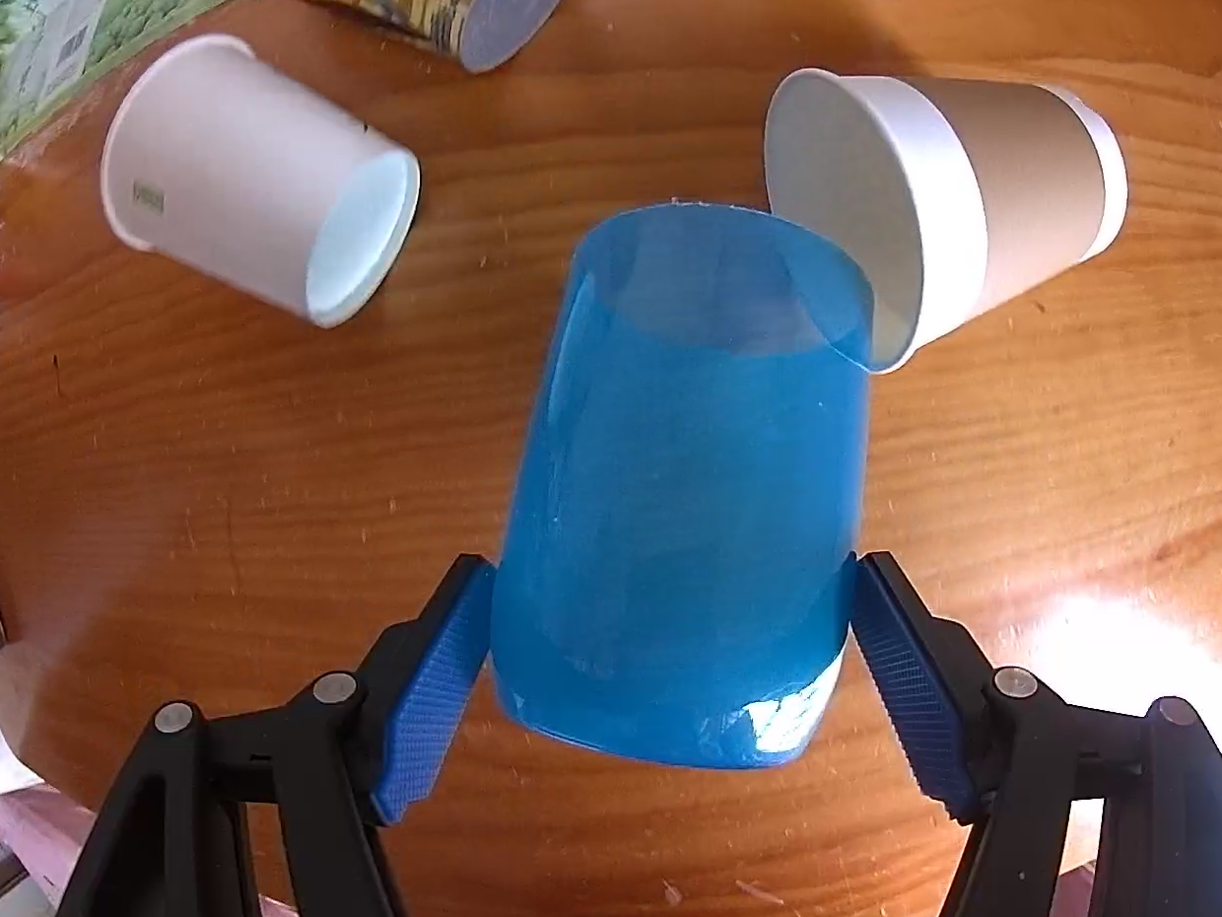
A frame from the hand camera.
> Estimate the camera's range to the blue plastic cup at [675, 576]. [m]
0.098 m
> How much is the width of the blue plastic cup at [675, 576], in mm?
64 mm
